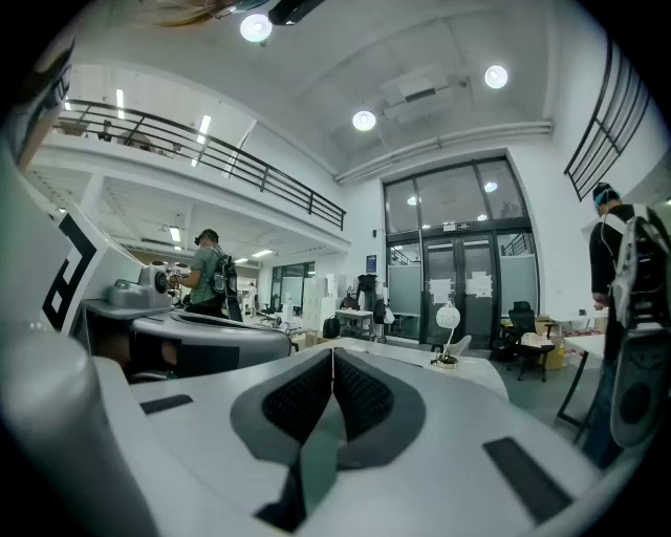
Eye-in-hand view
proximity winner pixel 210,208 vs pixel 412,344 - pixel 210,208
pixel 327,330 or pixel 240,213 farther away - pixel 327,330
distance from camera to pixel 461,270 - 2.90 m
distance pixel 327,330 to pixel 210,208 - 2.92 m
